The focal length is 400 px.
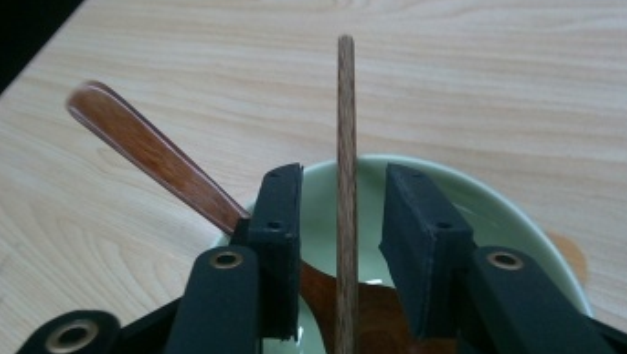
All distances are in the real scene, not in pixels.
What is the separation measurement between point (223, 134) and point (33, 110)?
198 mm

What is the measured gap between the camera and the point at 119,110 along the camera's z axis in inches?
5.44

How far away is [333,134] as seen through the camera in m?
0.237

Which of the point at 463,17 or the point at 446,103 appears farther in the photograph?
the point at 463,17

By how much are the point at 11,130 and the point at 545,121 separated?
396 mm

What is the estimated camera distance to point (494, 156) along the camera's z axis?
20.3 centimetres

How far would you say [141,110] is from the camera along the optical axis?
11.69 inches

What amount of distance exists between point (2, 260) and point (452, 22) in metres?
0.335

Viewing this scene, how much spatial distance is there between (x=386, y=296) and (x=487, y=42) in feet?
0.595

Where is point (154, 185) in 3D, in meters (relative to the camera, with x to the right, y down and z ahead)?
(-0.103, 0.005, 0.256)

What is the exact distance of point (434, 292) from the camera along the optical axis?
0.246 feet

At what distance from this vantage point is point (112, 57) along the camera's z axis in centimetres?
34.2

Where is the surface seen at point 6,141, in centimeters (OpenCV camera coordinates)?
(-25.5, -3.0, 32.5)

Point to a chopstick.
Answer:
(344, 135)

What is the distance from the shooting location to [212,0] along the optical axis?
0.342 m

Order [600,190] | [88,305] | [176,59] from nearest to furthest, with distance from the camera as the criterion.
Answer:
[600,190] → [88,305] → [176,59]

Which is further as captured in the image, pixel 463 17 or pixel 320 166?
pixel 463 17

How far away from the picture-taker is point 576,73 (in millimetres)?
213
